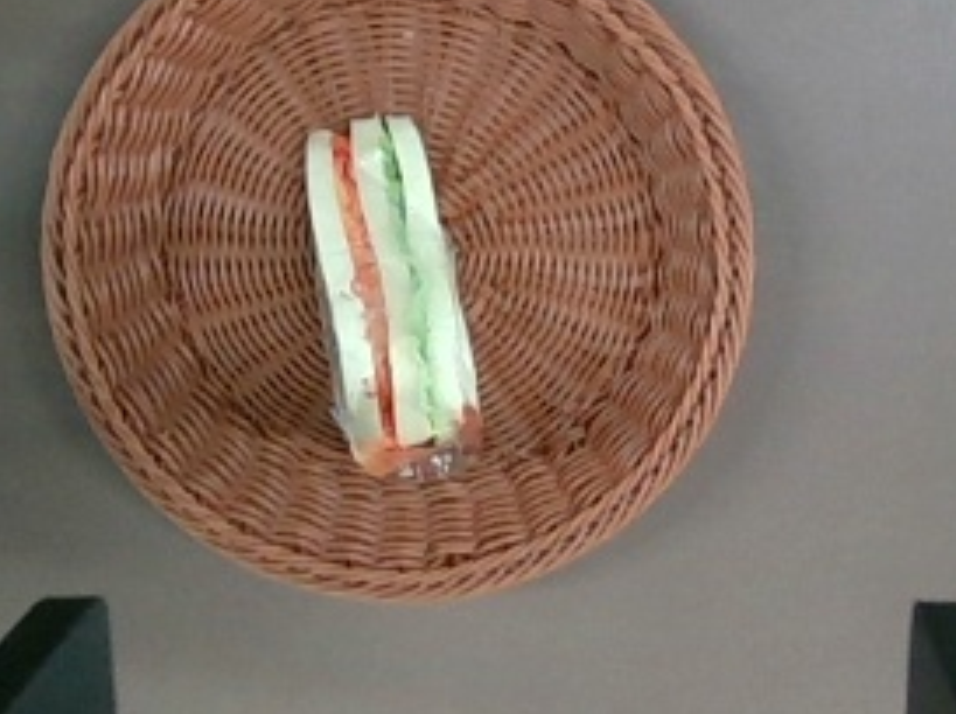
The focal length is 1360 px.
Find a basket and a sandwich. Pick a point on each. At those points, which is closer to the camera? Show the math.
Basket: pixel (579, 131), depth ≈ 59.1 cm
Sandwich: pixel (407, 386), depth ≈ 51.8 cm
Compare the depths: 51.8 < 59.1
Closer to the camera: sandwich
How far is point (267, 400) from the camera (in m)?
0.606
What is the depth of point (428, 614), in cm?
63.0
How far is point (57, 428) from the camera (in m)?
0.615
